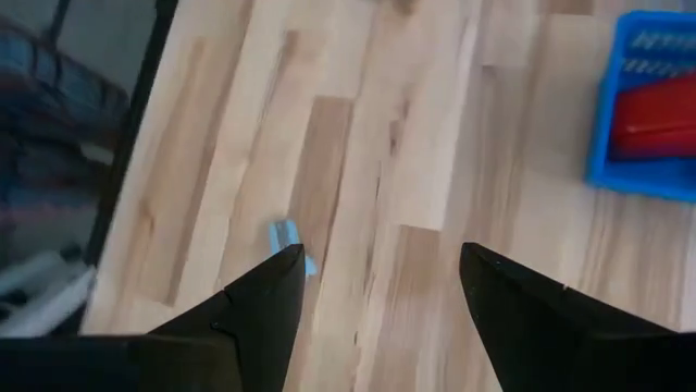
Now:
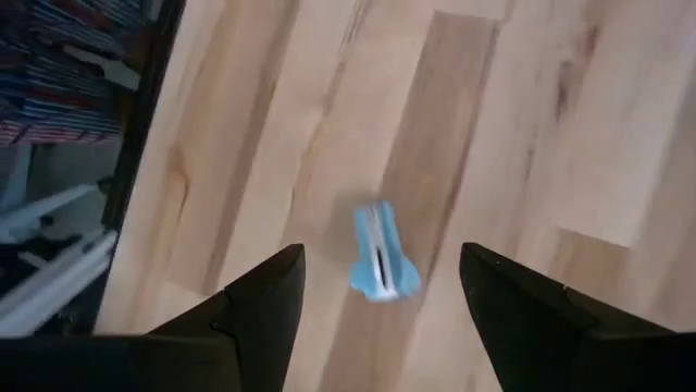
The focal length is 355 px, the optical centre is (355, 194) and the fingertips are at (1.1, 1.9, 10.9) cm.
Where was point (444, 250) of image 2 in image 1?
[330, 248]
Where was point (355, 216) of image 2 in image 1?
[270, 232]
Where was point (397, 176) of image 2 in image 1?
[298, 202]
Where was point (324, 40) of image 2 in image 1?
[247, 115]
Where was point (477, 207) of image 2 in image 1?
[350, 218]
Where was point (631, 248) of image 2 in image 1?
[440, 231]
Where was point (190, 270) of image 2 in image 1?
[156, 286]
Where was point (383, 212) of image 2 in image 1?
[286, 227]
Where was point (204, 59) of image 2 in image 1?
[164, 134]
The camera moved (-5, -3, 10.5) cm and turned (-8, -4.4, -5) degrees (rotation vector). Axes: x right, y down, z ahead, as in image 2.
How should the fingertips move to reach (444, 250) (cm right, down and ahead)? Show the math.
In image 1: (330, 248)
Lens distortion: small
Without the rotation = (330, 248) rotated by (8, 4.4, 5) degrees = (355, 197)
Shift in x = 355 - 444 = -89 px
Pixels from centre = 355 - 355 = 0 px
Depth = (focal length × move right - pixels from centre × move ahead) / shift = (355 × (-5) - 0 × 10.5) / (-89) = (-1775 - 0) / (-89) = -1775 / (-89) = 19.9 cm
Right of the camera = (x - centre x) × depth / focal length = (444 - 355) × 19.9 / 355 = 5.0 cm
Down from the camera = (y - centre y) × depth / focal length = (250 - 194) × 19.9 / 355 = 3.1 cm
From the fingertips = (right, down, depth) - fingertips = (5.0, 3.1, 19.9) - (1.1, 1.9, 10.9) = (3.9, 1.2, 9.0) cm
If I closed now, would that point be between the fingertips? no
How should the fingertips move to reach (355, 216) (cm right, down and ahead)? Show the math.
In image 1: (270, 232)
Lens distortion: small
Without the rotation = (270, 232) rotated by (8, 4.4, 5) degrees = (298, 176)
Shift in x = 298 - 355 = -57 px
Pixels from centre = 298 - 355 = -57 px
Depth = (focal length × move right - pixels from centre × move ahead) / shift = (355 × (-5) - (-57) × 10.5) / (-57) = (-1775 - (-598.5)) / (-57) = -1176.5 / (-57) = 20.6 cm
Right of the camera = (x - centre x) × depth / focal length = (355 - 355) × 20.6 / 355 = 0.0 cm
Down from the camera = (y - centre y) × depth / focal length = (216 - 194) × 20.6 / 355 = 1.3 cm
From the fingertips = (right, down, depth) - fingertips = (0.0, 1.3, 20.6) - (1.1, 1.9, 10.9) = (-1.1, -0.6, 9.7) cm
If I closed now, would that point be between the fingertips? no
